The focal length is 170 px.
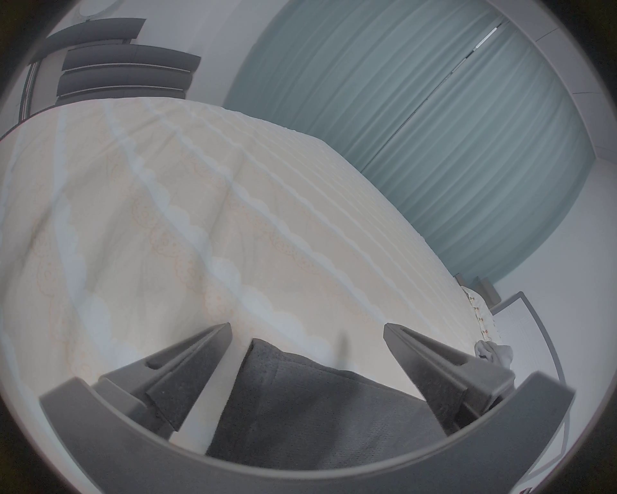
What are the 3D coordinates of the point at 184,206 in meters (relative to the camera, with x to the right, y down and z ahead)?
(-0.096, -0.032, 0.110)

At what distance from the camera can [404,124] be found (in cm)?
93.2

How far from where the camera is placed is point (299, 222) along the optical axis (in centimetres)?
18.9

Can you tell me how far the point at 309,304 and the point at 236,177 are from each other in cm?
15.7

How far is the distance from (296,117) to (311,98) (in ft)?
0.69

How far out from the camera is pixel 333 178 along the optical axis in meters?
0.43

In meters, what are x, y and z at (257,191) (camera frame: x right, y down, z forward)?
(-0.057, -0.062, 0.179)

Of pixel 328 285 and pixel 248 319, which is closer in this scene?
pixel 248 319

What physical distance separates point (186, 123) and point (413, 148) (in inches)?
53.33

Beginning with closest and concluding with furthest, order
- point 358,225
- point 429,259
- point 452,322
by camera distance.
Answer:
1. point 358,225
2. point 452,322
3. point 429,259

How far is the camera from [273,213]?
0.17 metres

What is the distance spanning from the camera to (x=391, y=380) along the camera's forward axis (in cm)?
11.9

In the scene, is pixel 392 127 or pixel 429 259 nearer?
pixel 429 259

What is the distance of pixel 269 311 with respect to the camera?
0.337 feet

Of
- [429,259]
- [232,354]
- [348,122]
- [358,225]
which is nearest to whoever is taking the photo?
[232,354]

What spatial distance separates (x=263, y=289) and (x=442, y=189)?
57.61 inches

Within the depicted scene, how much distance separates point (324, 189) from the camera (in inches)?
12.42

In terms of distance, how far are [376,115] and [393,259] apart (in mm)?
1259

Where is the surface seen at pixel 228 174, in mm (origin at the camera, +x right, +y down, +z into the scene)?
(-88, -81, 167)

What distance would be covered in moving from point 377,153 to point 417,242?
0.81 metres

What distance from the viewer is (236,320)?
0.285ft

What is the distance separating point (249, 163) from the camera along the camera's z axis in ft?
0.69

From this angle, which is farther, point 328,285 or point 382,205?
point 382,205
